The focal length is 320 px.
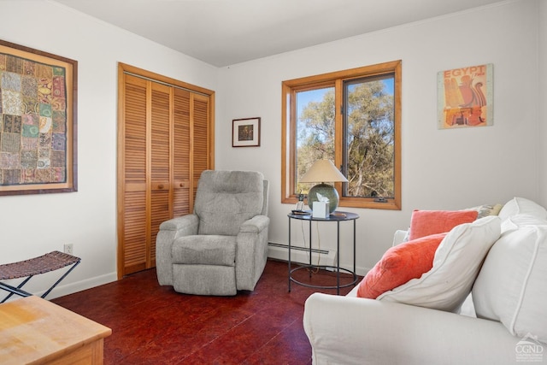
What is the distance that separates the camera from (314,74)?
138 inches

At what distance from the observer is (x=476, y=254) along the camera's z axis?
1026mm

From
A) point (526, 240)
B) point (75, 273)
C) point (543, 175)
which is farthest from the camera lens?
point (75, 273)

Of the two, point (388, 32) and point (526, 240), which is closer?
point (526, 240)

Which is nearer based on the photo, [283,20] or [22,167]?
[22,167]

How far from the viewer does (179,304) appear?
2.49 m

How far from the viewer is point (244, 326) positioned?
7.02ft

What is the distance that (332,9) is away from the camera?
8.88ft

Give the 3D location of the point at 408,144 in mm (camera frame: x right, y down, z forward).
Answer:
(1254, -358, 2988)

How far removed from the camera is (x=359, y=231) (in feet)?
10.7

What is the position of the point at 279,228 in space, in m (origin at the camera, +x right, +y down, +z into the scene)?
(0.08, 0.54, 3.78)

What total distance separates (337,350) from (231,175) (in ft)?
7.91

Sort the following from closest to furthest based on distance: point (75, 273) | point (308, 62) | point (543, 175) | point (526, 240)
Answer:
point (526, 240) → point (543, 175) → point (75, 273) → point (308, 62)

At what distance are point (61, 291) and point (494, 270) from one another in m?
3.00

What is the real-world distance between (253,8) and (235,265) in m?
2.14

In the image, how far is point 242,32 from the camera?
10.4 ft

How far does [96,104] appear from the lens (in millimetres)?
2895

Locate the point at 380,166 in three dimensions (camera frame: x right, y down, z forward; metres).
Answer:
(1.09, -0.16, 3.25)

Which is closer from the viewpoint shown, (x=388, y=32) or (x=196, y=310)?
(x=196, y=310)

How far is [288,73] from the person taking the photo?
12.0 ft

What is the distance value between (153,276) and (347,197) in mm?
2131

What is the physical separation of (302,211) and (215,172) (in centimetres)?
103

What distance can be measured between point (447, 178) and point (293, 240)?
170 cm
